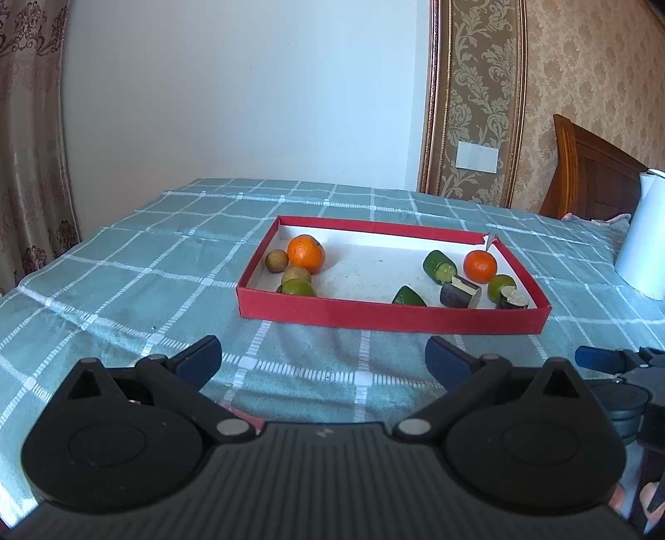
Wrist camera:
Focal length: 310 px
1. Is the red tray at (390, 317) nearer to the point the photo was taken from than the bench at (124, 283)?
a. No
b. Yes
b.
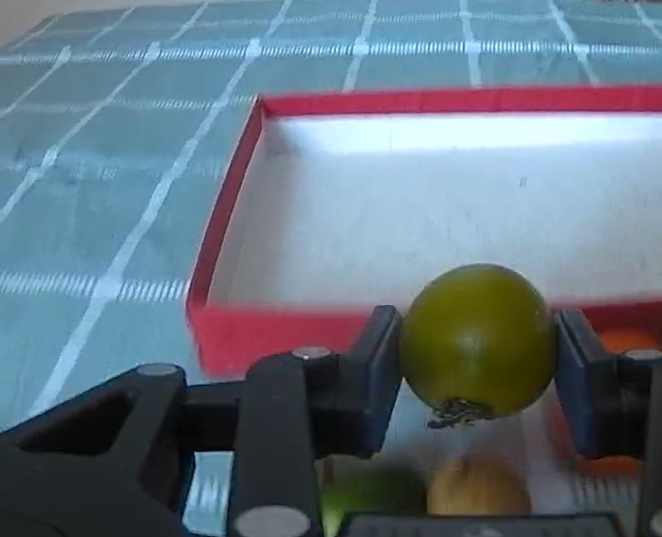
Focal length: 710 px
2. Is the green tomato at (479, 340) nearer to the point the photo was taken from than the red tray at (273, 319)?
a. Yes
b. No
a.
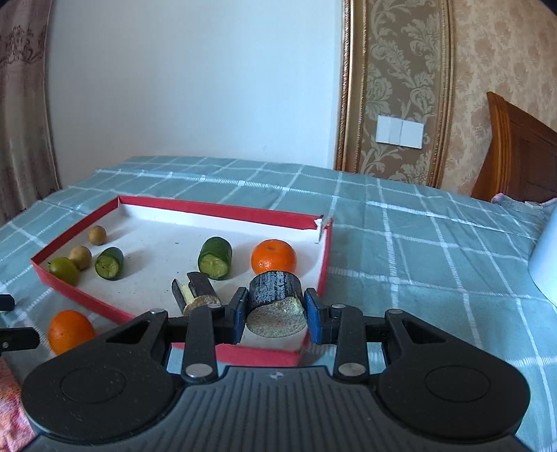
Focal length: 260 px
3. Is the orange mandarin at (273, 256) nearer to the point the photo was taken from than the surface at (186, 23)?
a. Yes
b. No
a.
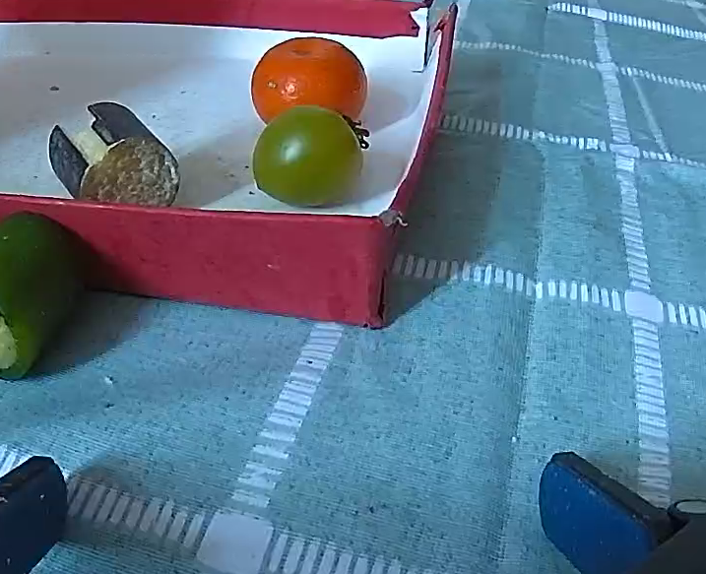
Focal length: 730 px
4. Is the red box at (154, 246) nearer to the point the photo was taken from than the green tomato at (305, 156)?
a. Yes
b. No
a.
